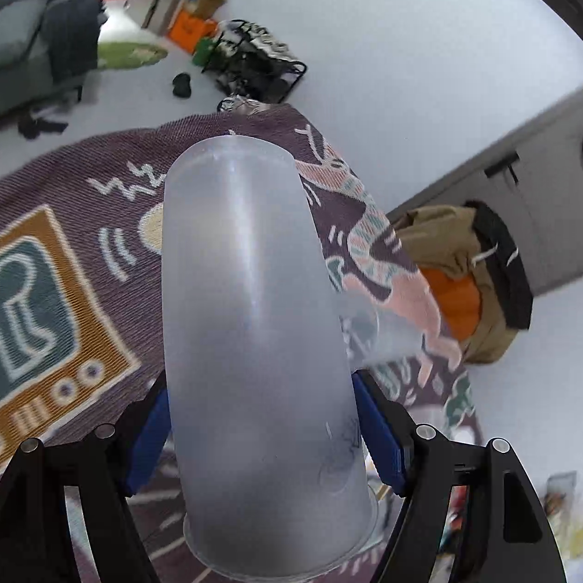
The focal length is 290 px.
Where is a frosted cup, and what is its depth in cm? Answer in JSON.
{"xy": [267, 438], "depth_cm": 7.3}
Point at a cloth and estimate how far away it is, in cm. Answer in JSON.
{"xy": [57, 261], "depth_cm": 20.2}
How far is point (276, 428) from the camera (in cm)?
7.5
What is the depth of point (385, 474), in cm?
6.9
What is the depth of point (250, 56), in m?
1.298
